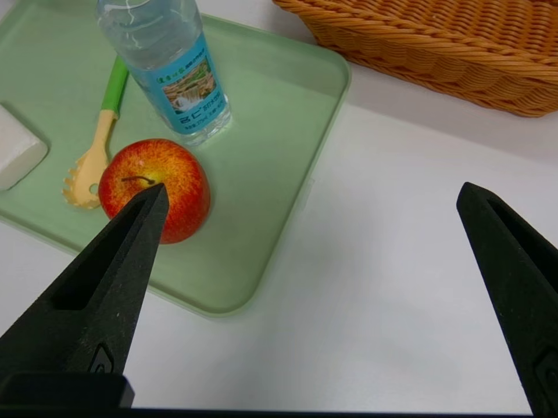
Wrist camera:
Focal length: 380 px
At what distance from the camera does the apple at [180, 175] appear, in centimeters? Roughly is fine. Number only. 27
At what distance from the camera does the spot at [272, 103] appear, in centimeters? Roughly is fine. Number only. 36
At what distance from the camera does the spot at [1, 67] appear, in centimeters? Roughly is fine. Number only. 40
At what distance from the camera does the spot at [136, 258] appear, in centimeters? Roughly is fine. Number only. 9
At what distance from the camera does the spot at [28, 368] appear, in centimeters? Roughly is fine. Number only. 6
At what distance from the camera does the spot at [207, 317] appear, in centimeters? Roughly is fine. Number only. 30
